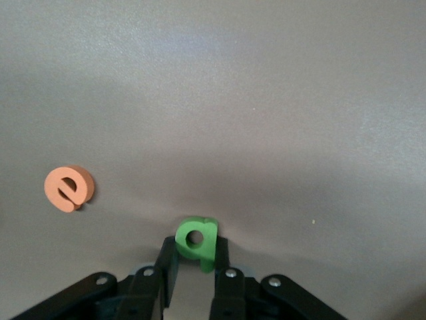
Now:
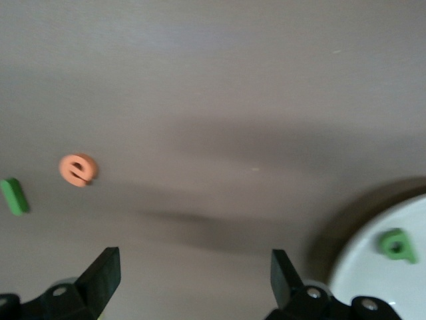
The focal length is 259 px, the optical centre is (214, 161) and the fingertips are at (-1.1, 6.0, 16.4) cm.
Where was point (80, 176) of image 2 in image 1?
[71, 197]
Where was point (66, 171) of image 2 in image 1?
[54, 188]
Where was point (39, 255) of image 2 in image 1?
out of view
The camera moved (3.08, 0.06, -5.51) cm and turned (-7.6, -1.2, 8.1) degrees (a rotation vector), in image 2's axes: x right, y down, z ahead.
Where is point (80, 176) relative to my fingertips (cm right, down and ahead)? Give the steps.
In image 1: (71, 197)
Lens distortion: small
Corrected for the turn = (71, 197) rotated by (7.6, 1.2, -8.1) degrees = (84, 181)
Shift in y = 181 − 176 = 5 px, too small to triangulate
Estimated depth ≈ 20.9 cm
Right of the camera = (x − centre x) × depth ÷ focal length = (80 − 214) × 20.9 ÷ 259 = -10.8 cm
Down from the camera = (y − centre y) × depth ÷ focal length = (176 − 161) × 20.9 ÷ 259 = 1.2 cm
From the fingertips = (right, down, depth) − fingertips = (-10.8, 1.2, 20.9) − (-1.1, 6.0, 16.4) = (-9.7, -4.8, 4.5) cm
Between the fingers? no
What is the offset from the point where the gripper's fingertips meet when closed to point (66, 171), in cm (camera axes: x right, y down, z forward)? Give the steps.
In image 1: (54, 188)
Lens distortion: small
Corrected for the turn = (54, 188) rotated by (7.6, 1.2, -8.1) degrees = (66, 175)
Shift in y = 175 − 171 = 4 px, too small to triangulate
Estimated depth ≈ 20.8 cm
Right of the camera ≈ -12.1 cm
Down from the camera ≈ 0.8 cm
From the fingertips = (right, down, depth) − fingertips = (-12.1, 0.8, 20.8) − (-1.1, 6.0, 16.4) = (-11.0, -5.2, 4.4) cm
Between the fingers? no
